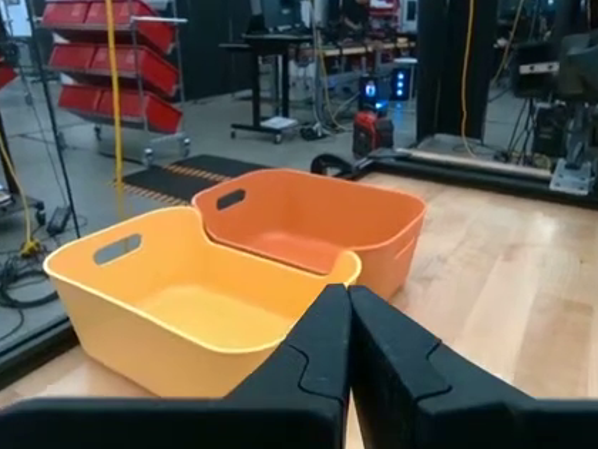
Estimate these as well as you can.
Q1. Hey, can you tell whether the gripper is left or right of the orange bin at [288, 214] in this picture?
A1. right

Q2. gripper goes 650 mm forward, fingertips short of the orange bin at [288, 214]? (Y/N)
A2. N

